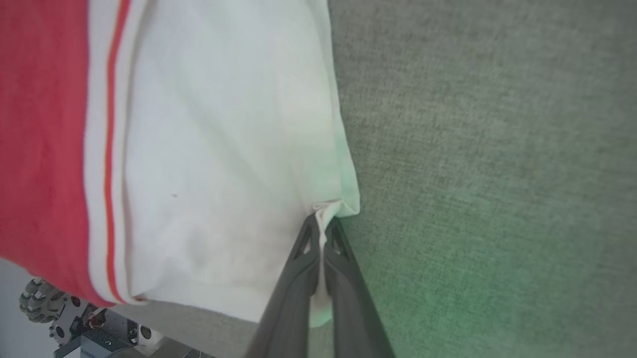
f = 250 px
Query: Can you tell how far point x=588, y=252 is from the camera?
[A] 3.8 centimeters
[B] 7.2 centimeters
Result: [B] 7.2 centimeters
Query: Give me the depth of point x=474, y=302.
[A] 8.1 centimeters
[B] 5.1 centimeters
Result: [A] 8.1 centimeters
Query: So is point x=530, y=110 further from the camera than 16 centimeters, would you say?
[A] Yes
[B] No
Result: [B] No
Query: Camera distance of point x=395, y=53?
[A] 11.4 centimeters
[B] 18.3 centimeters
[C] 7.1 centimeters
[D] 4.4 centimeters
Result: [C] 7.1 centimeters
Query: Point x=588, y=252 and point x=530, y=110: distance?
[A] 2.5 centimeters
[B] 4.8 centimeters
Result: [B] 4.8 centimeters
